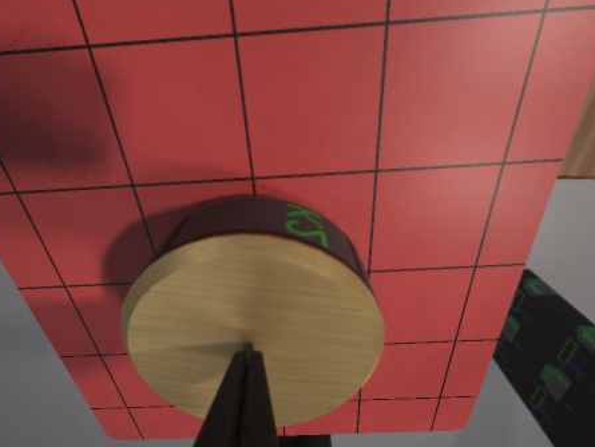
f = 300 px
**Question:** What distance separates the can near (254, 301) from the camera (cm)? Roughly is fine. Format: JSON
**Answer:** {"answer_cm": 8}

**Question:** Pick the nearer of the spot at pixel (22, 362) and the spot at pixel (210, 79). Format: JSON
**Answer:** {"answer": "spot at pixel (210, 79)"}

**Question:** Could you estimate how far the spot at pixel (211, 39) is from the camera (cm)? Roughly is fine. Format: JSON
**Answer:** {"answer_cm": 8}

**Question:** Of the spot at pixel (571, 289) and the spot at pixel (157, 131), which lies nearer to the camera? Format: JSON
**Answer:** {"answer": "spot at pixel (157, 131)"}

